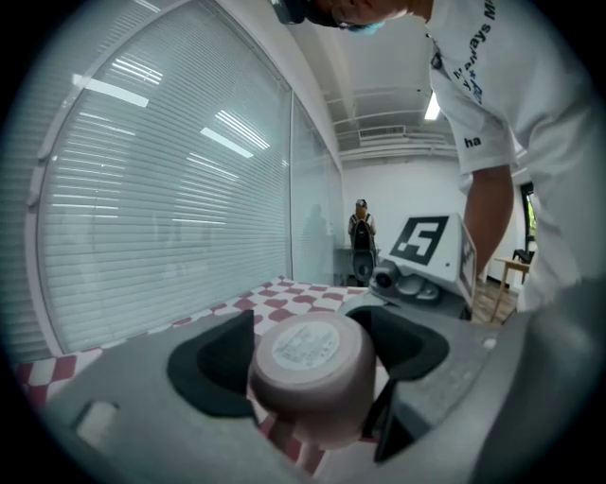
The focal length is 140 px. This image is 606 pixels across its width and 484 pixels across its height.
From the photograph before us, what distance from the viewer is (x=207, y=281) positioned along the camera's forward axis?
43.3 centimetres

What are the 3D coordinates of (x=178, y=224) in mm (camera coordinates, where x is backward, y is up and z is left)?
(-351, 50, 406)

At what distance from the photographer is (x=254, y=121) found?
2.035ft

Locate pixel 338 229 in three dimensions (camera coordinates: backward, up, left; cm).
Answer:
(-243.0, 19.9, -50.9)

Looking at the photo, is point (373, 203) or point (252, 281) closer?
point (252, 281)

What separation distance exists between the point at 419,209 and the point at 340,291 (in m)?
3.05

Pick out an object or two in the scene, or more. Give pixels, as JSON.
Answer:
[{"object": "ceiling lamp", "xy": [431, 106]}, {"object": "blinds", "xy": [160, 188]}]

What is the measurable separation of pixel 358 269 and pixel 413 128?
3039 millimetres

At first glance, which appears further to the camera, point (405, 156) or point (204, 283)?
point (405, 156)

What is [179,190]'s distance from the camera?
1.137 feet

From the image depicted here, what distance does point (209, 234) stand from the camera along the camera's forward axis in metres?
0.46

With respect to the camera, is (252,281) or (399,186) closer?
(252,281)

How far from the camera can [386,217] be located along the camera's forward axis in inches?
108.52

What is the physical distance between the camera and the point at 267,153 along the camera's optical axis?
74.2cm

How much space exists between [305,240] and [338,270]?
4.364ft

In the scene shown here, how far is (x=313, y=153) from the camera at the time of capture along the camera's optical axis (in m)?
1.43

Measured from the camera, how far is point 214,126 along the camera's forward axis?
1.387 feet

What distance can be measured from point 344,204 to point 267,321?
296.1 cm
